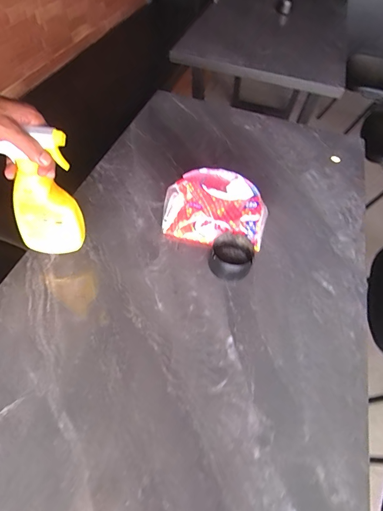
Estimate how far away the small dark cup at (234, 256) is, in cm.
61.1
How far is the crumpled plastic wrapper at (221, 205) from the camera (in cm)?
65.8
